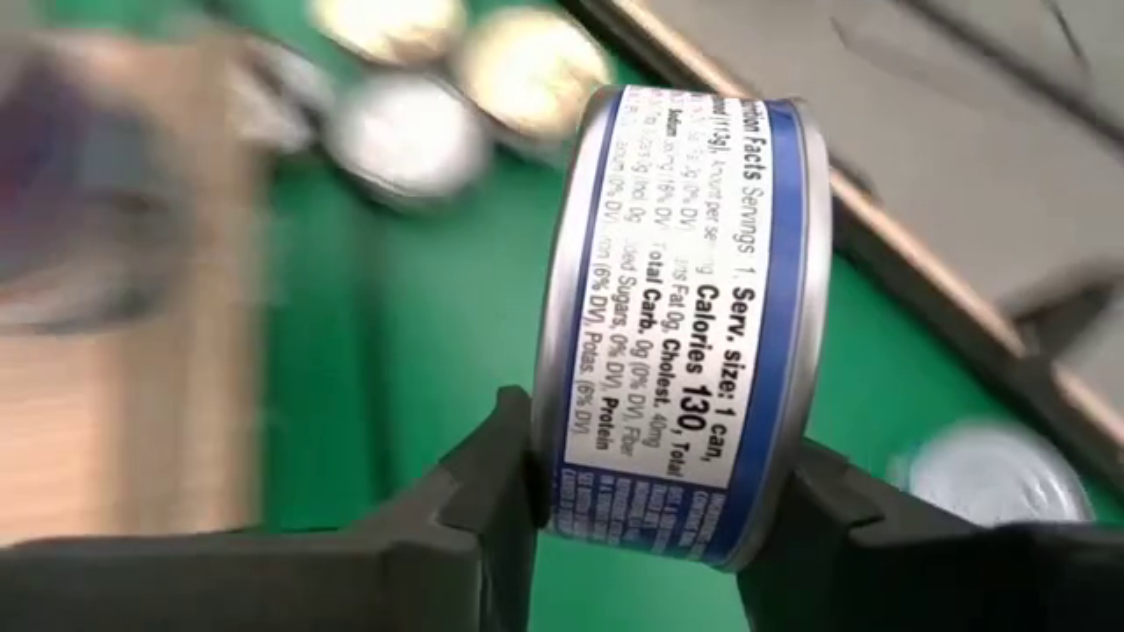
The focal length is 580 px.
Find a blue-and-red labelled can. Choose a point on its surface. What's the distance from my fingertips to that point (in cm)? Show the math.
Where the fingertips would meet: at (622, 416), depth ≈ 10.9 cm
Blue-and-red labelled can: at (685, 309), depth ≈ 7.1 cm
Ahead = object depth − fingertip depth = 7.1 − 10.9 = -3.8 cm
Right of the fingertips ≈ 0.4 cm
Down from the fingertips ≈ -2.0 cm
Distance = √(ahead² + right² + down²) = √((-3.8)² + 0.4² + (-2.0)²) = 4.3 cm
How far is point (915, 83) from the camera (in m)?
1.45
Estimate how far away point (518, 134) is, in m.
0.36
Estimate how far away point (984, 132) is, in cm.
140.1
